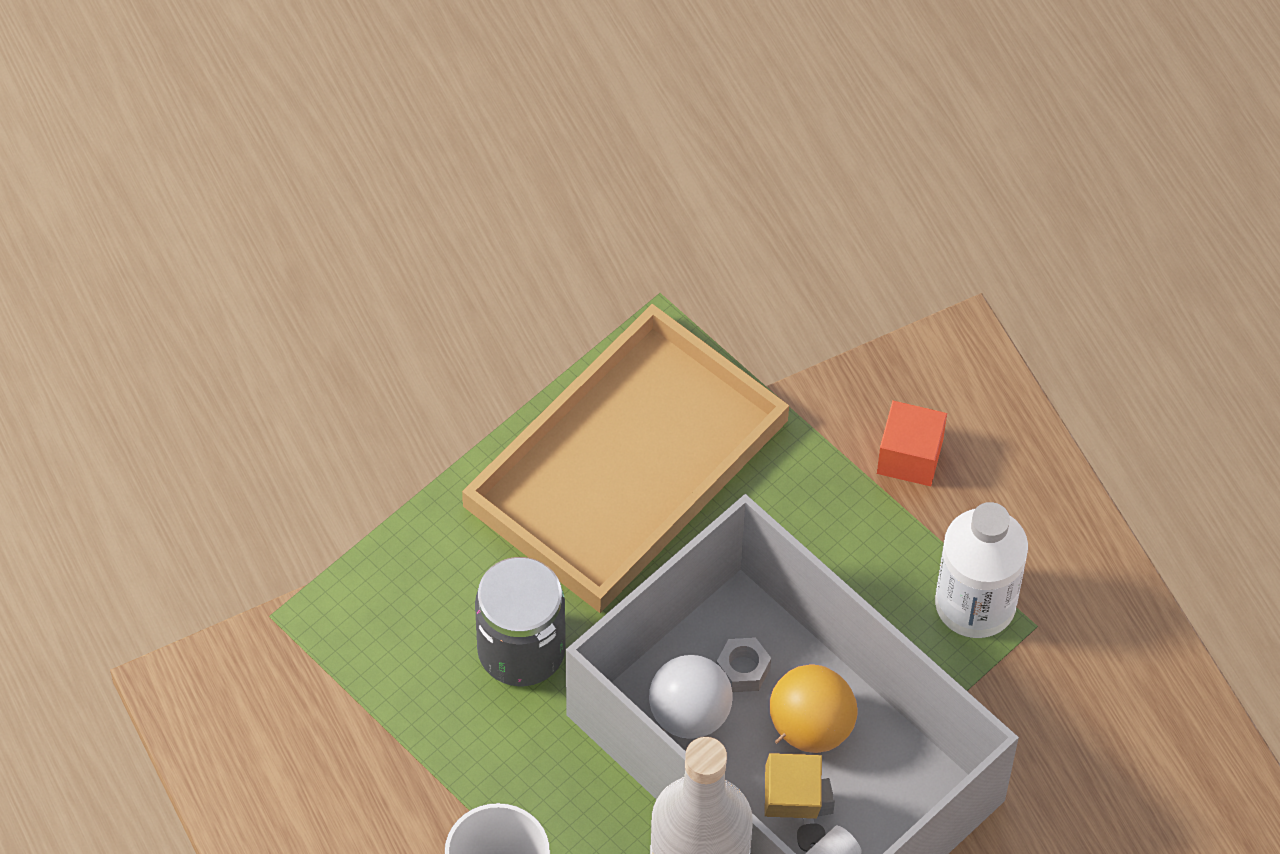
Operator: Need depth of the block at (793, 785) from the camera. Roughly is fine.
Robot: About 3.2 m
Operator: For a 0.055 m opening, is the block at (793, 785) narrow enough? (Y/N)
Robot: Y
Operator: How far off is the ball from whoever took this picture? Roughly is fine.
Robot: About 3.2 m
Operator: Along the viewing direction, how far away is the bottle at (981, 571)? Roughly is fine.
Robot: About 3.3 m
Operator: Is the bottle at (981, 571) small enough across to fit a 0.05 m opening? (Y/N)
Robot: N
